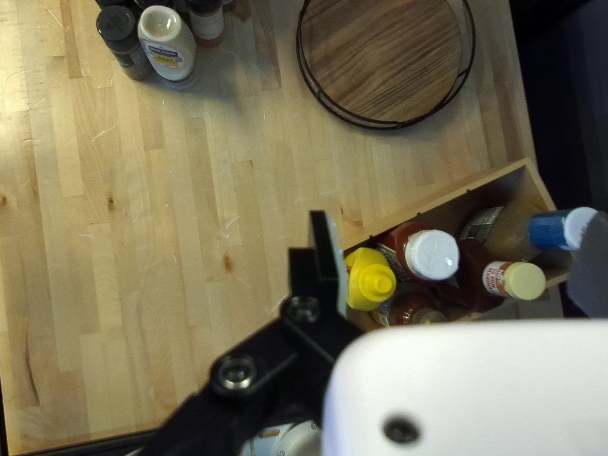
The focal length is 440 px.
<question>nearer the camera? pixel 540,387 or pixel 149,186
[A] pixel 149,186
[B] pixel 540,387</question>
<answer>B</answer>
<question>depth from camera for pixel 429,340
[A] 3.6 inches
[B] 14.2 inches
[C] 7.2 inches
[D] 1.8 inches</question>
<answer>A</answer>
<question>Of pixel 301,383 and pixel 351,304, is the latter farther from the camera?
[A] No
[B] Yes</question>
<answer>B</answer>
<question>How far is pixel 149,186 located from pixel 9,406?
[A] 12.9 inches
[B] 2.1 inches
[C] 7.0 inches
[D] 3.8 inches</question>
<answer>A</answer>
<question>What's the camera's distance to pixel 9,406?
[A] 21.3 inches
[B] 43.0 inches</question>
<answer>A</answer>
